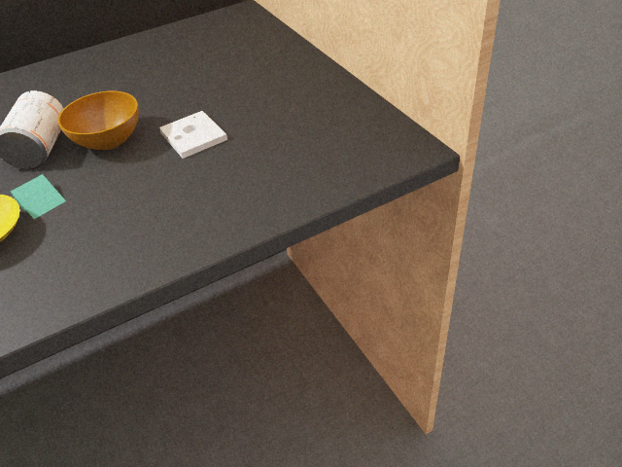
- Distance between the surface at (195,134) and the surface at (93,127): 17.3 centimetres
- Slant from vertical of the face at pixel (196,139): 89°
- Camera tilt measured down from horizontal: 44°
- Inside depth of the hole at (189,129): 1.0 centimetres
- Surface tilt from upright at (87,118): 35°
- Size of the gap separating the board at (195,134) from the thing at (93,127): 3.4 centimetres
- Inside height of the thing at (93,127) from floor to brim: 4.8 centimetres
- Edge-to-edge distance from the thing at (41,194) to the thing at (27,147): 4.0 centimetres
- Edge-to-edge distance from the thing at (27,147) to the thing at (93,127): 1.2 centimetres
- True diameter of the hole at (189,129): 2.2 centimetres
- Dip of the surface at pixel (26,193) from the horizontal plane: 22°
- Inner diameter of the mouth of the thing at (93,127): 11.3 centimetres
